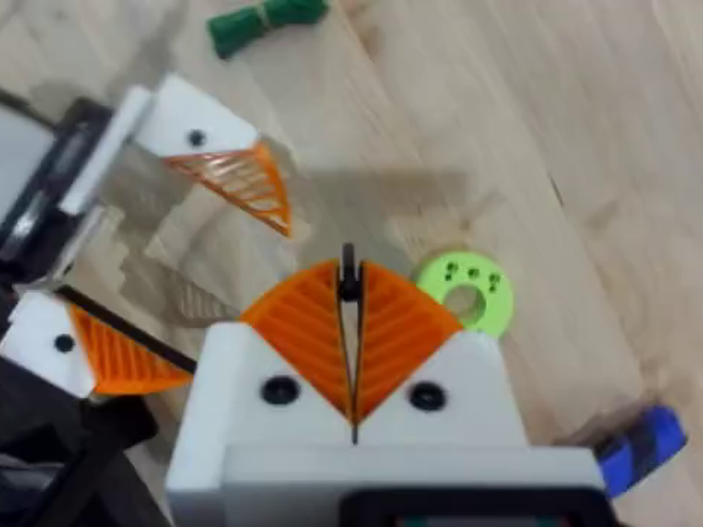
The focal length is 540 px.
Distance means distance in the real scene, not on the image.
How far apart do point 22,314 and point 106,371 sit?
51 mm

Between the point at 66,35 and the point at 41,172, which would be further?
the point at 66,35

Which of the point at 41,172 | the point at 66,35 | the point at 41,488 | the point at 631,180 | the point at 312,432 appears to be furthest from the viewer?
the point at 41,488

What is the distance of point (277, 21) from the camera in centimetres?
41.7

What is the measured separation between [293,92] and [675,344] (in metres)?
0.42

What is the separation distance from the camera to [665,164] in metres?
0.48

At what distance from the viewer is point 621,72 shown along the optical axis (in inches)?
18.17

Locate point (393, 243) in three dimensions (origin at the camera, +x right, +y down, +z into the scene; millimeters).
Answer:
(36, -17, 469)

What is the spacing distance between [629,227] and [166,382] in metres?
0.41

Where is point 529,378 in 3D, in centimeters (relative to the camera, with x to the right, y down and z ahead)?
(16.4, 10.7, 50.1)

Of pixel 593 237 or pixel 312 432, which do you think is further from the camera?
pixel 593 237

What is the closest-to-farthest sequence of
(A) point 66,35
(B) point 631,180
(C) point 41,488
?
(A) point 66,35 < (B) point 631,180 < (C) point 41,488

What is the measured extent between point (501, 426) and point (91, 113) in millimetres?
229

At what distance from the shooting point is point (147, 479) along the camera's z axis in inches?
19.12

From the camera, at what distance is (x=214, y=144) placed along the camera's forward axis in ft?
0.89

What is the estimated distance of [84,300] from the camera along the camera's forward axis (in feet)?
0.96

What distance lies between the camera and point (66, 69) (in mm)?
424

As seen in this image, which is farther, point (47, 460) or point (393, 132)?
point (47, 460)

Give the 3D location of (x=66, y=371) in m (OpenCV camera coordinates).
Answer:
(-0.151, 0.057, 0.280)

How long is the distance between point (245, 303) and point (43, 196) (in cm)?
23.5

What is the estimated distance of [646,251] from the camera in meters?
0.49

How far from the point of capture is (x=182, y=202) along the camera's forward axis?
0.45 m

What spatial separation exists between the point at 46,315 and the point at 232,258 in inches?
7.74
